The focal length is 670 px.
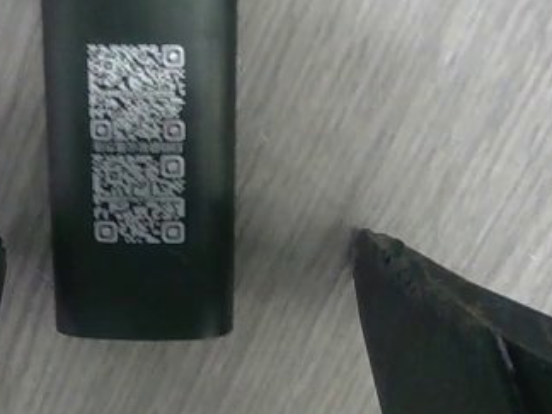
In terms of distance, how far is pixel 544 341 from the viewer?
0.089m

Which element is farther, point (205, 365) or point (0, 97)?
point (205, 365)

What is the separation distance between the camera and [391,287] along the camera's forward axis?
12.7cm

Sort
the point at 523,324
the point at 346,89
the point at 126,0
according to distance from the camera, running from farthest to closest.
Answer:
1. the point at 346,89
2. the point at 126,0
3. the point at 523,324

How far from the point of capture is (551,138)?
154 millimetres

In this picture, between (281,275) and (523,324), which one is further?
(281,275)

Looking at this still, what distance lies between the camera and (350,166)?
152 millimetres

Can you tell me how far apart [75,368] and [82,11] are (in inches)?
3.39

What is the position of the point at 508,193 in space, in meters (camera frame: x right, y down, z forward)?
(0.051, -0.003, 0.157)

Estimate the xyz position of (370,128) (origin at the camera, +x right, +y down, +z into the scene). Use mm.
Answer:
(20, -17, 150)

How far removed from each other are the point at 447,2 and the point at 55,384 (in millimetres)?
126

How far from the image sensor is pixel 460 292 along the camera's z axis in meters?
0.108

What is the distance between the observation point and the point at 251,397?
16.6 cm

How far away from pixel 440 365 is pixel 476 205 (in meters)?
0.061

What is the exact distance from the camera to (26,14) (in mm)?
136

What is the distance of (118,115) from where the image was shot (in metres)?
0.130

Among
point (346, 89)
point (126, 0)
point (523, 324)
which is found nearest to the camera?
point (523, 324)

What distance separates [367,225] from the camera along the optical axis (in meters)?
0.156

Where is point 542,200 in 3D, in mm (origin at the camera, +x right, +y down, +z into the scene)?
(59, -2, 158)

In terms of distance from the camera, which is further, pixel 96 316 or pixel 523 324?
pixel 96 316

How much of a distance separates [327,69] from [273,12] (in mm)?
17
